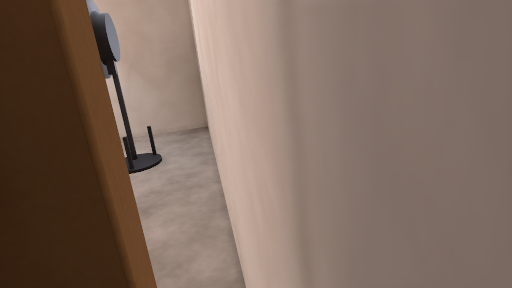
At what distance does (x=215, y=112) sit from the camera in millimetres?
1416

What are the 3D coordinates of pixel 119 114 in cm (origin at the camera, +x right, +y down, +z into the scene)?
(-152.9, -33.0, 365.2)

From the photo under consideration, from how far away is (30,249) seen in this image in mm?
195

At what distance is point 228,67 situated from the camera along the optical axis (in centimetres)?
60.4

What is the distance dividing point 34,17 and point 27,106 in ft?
0.150

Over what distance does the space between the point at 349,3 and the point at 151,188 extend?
2340 millimetres

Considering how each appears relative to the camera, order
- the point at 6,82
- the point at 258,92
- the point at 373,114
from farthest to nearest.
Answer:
1. the point at 258,92
2. the point at 6,82
3. the point at 373,114

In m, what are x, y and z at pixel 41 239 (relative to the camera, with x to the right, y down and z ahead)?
(-0.128, 0.057, 0.194)

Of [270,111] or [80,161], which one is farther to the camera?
[270,111]

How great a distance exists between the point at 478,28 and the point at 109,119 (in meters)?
0.210

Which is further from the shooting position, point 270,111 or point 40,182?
point 270,111

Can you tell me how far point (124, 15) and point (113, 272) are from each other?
370.5 centimetres

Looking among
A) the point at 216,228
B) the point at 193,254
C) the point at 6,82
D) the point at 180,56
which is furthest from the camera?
the point at 180,56

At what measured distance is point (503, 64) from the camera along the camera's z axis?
0.227 ft

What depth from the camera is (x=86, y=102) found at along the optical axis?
0.182 meters

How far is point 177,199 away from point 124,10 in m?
2.323

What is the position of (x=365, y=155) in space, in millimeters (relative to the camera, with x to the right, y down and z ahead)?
(46, 5, 136)

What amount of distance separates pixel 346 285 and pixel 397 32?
140mm

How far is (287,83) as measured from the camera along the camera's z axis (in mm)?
234

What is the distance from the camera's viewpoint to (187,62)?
3.636 metres

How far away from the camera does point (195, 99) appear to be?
3.767 metres

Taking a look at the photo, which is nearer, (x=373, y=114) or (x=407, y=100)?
(x=407, y=100)

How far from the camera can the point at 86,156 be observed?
18.6 centimetres
